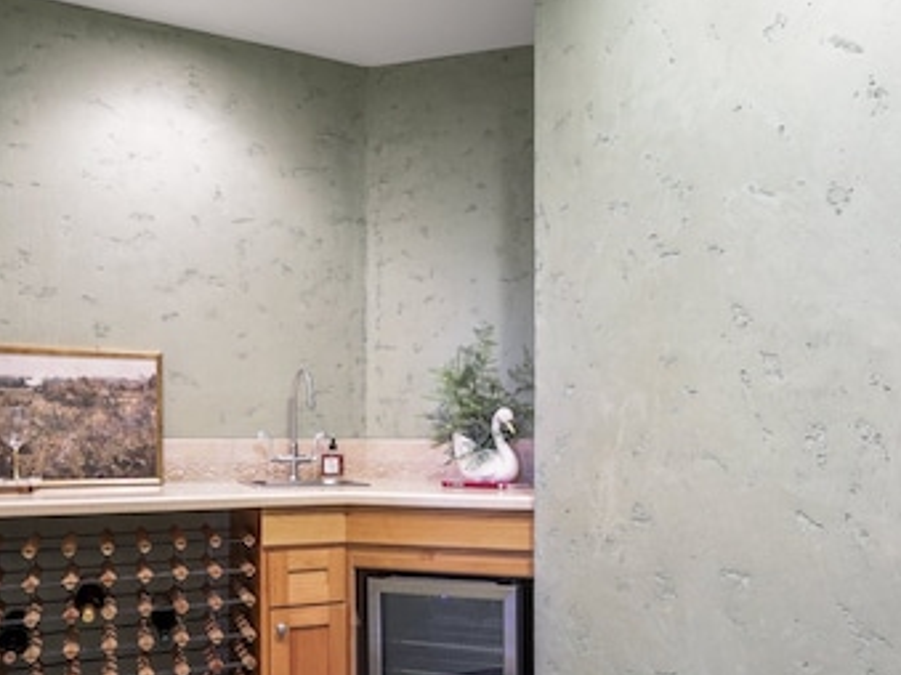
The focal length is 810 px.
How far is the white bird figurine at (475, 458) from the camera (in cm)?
278.3
